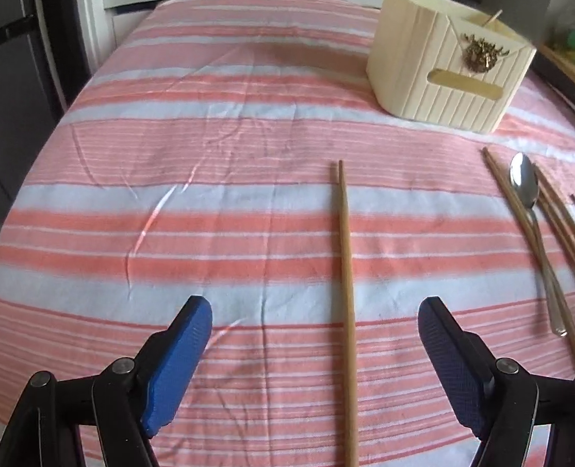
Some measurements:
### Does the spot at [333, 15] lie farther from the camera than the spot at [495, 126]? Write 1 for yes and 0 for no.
1

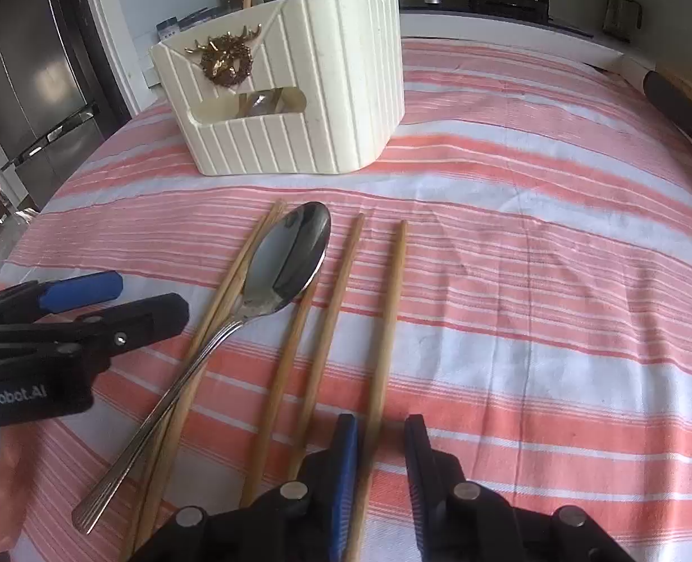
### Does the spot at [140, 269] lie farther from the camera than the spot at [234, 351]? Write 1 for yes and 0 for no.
1

